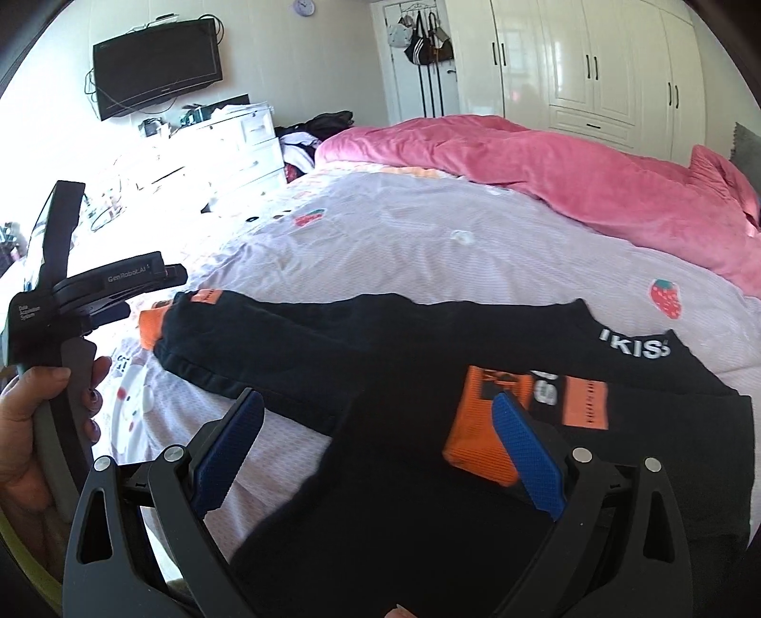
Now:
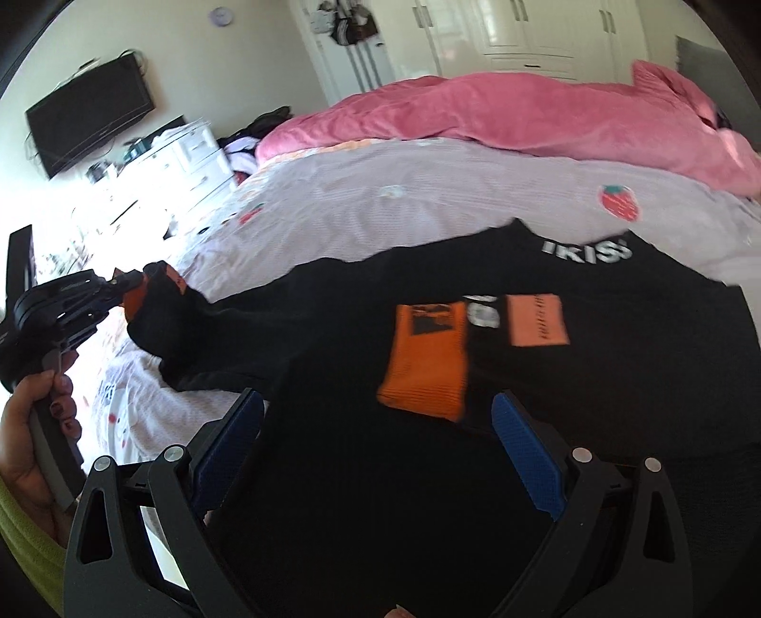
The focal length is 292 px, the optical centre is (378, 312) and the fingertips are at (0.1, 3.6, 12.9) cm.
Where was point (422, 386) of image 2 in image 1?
[484, 450]
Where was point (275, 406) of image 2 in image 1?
[336, 444]
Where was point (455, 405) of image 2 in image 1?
[510, 473]
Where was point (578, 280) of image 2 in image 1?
[624, 371]
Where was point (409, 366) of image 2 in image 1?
[473, 428]
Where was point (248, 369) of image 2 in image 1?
[302, 394]
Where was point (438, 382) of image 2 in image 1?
[500, 450]
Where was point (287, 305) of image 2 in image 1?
[349, 334]
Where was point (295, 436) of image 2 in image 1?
[352, 477]
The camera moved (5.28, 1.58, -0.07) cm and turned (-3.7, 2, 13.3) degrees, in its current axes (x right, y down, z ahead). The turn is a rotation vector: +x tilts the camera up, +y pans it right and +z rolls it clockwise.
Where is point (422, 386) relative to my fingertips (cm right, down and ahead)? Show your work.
In image 1: (484, 450)
Lens distortion: too large to triangulate
Depth ≈ 16.9 cm
Right of the camera = (x - centre x) * depth / focal length = (422 - 378) * 16.9 / 292 = 2.5 cm
Down from the camera = (y - centre y) * depth / focal length = (386 - 312) * 16.9 / 292 = 4.3 cm
Offset = (right, down, depth) - fingertips = (2.5, 4.3, 16.9) - (0.1, 3.6, 12.9) = (2.4, 0.7, 4.0) cm
Between the fingers? no
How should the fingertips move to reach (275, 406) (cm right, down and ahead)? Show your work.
In image 1: (336, 444)
Lens distortion: too large to triangulate
Depth ≈ 17.3 cm
Right of the camera ≈ -6.6 cm
Down from the camera ≈ 6.0 cm
Offset = (right, down, depth) - fingertips = (-6.6, 6.0, 17.3) - (0.1, 3.6, 12.9) = (-6.7, 2.4, 4.4) cm
Between the fingers? no
